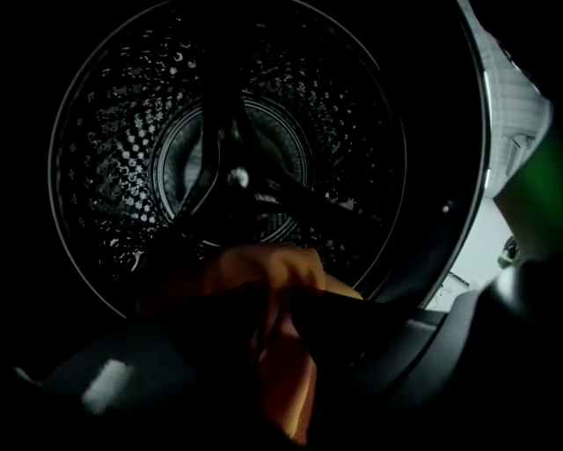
Q: distance between pixel 179,167 and pixel 248,115?
a) 18.0 centimeters
b) 36.7 centimeters
c) 12.6 centimeters
d) 25.7 centimeters
d
What's the camera depth reading for pixel 179,167?
a) 9.5 centimeters
b) 17.3 centimeters
c) 56.7 centimeters
d) 31.3 centimeters
d
Do you think pixel 178,121 or pixel 268,236 is closer to the camera?
a) pixel 178,121
b) pixel 268,236
a
Tell me the distance between the camera and pixel 191,164.
a) 31.8 centimeters
b) 93.5 centimeters
c) 54.5 centimeters
a
Distance of pixel 248,115 from the lens?
a) 33.1 centimeters
b) 127.5 centimeters
c) 16.9 centimeters
d) 65.0 centimeters
a
Is pixel 280,119 less than 90 centimeters out from the lens?
a) Yes
b) No
a
How far into the scene is pixel 264,117, counting from the camera?
a) 60.6 centimeters
b) 105.1 centimeters
c) 34.9 centimeters
c
